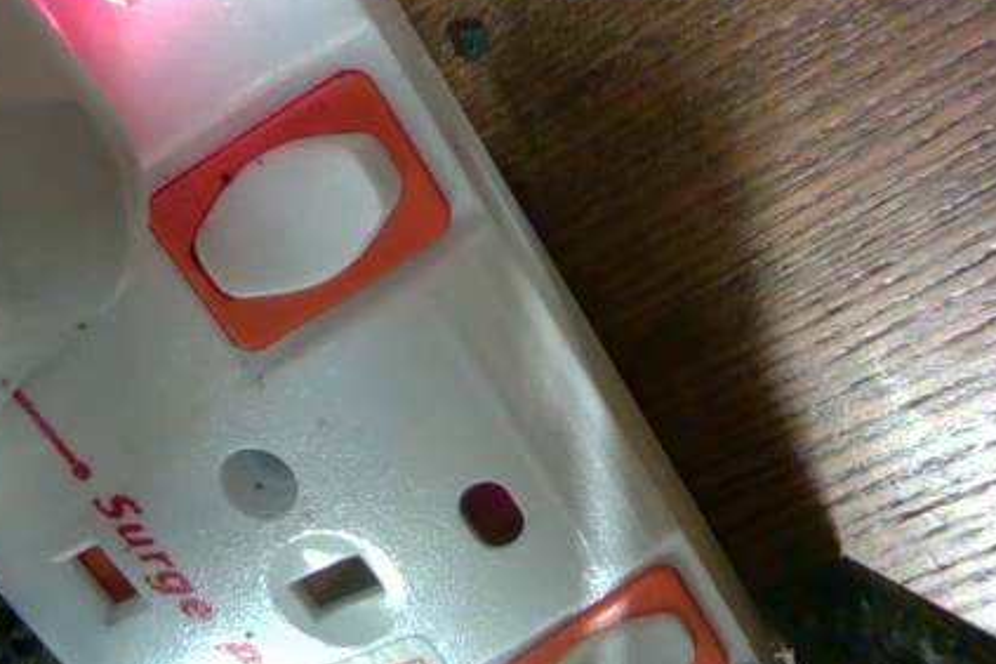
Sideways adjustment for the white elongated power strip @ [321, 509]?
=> Left 0.011 meters.
